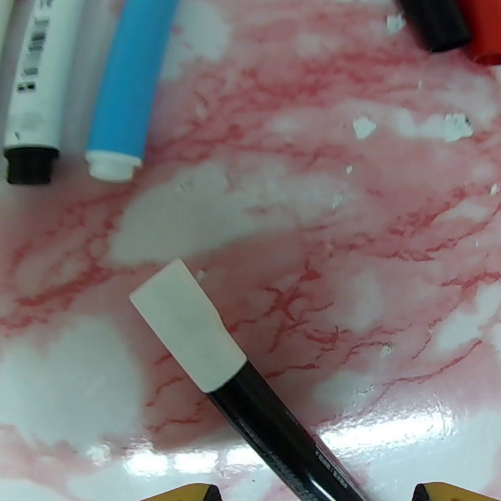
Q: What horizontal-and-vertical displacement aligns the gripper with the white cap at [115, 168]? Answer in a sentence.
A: The sideways and vertical offset from the gripper's axis to the white cap at [115, 168] is 4.2 centimetres left and 6.1 centimetres up.
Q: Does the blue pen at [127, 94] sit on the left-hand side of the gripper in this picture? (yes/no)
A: yes
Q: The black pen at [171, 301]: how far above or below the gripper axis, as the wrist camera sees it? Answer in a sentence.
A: According to the wrist camera, the black pen at [171, 301] sits relative to the claw's center line at 3.0 centimetres up.
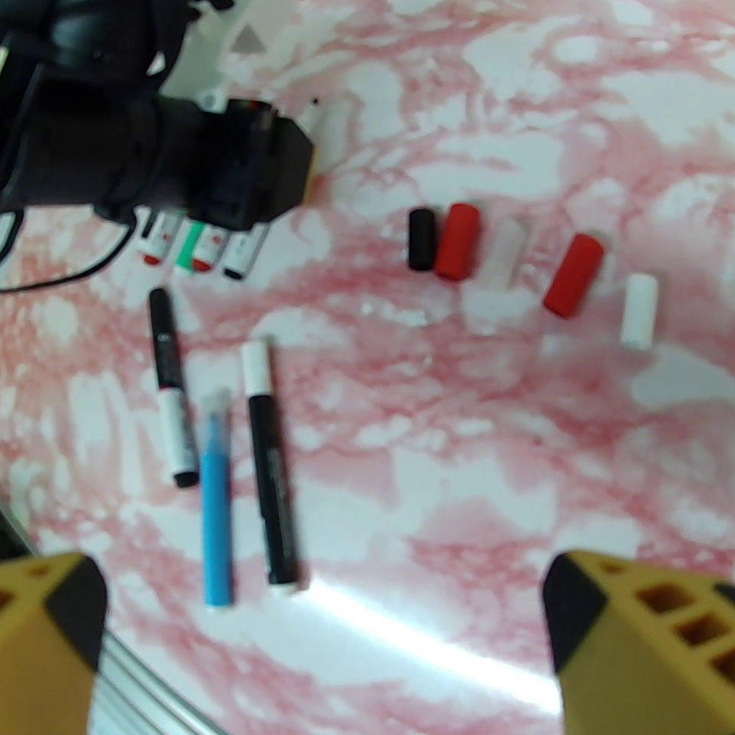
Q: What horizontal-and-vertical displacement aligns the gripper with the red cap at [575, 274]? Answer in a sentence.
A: The sideways and vertical offset from the gripper's axis to the red cap at [575, 274] is 10.8 centimetres right and 1.7 centimetres up.
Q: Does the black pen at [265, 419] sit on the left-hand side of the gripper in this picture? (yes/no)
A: yes
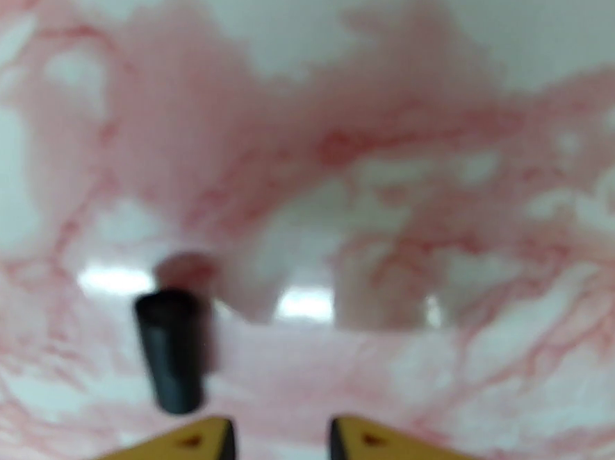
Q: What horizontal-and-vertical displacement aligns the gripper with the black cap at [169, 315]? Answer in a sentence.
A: The sideways and vertical offset from the gripper's axis to the black cap at [169, 315] is 2.7 centimetres left and 1.9 centimetres up.
